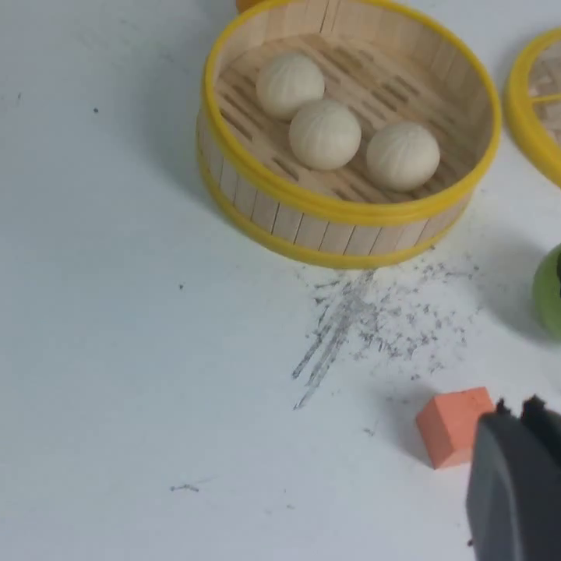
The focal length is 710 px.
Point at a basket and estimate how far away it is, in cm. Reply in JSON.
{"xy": [401, 68], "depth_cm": 57.6}
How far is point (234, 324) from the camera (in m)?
0.483
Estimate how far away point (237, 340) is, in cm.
47.7
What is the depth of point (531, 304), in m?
0.512
